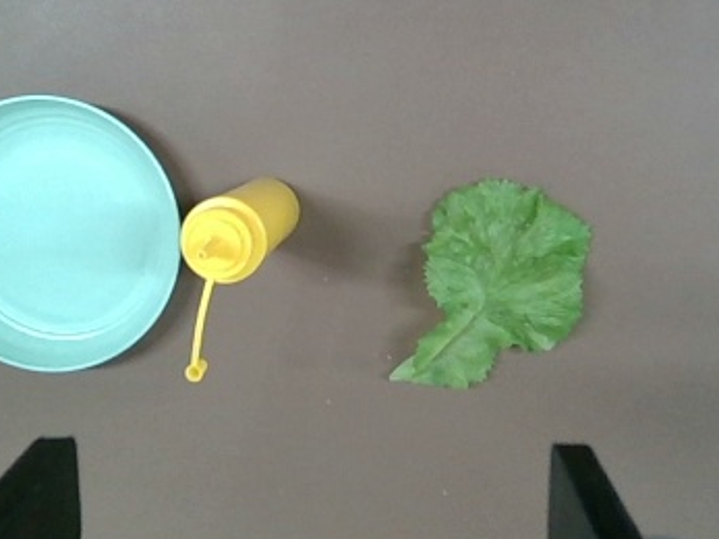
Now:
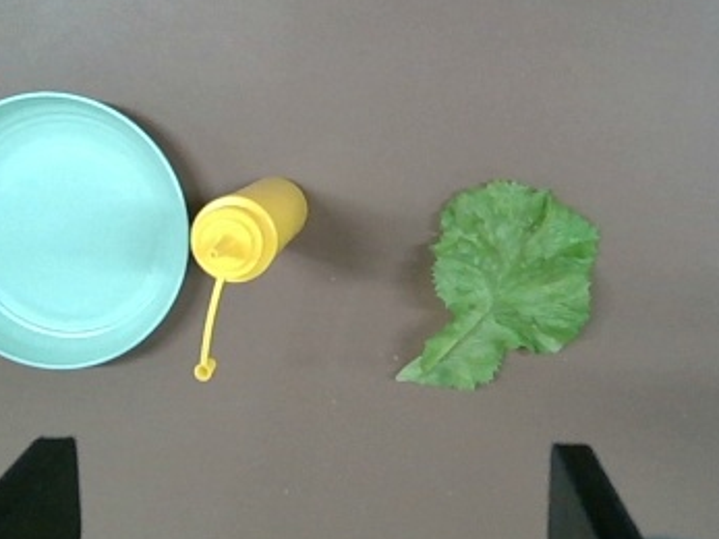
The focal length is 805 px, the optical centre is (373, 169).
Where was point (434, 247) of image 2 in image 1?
[425, 247]
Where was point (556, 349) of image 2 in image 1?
[549, 347]
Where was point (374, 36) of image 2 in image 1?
[363, 36]
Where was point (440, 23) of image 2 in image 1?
[429, 23]
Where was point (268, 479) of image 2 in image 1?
[263, 480]
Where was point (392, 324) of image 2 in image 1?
[385, 324]
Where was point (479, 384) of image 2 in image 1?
[473, 383]
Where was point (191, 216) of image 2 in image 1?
[182, 217]
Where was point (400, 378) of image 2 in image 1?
[394, 377]
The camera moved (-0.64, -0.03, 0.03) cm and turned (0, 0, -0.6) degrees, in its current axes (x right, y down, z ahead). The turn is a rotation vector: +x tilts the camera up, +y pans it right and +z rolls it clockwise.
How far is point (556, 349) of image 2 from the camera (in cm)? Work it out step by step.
In image 1: (549, 347)
Lens distortion: small
With the camera's turn undone = (549, 347) rotated by (0, 0, 0.6) degrees = (547, 349)
Parallax in x = 547 - 556 = -9 px, too small to triangulate
Estimated depth ≈ 55.6 cm
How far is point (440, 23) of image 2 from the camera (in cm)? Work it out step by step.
In image 1: (429, 23)
Lens distortion: small
With the camera's turn undone = (429, 23) rotated by (0, 0, 0.6) degrees = (431, 24)
Parallax in x = 431 - 440 = -9 px, too small to triangulate
Estimated depth ≈ 55.6 cm
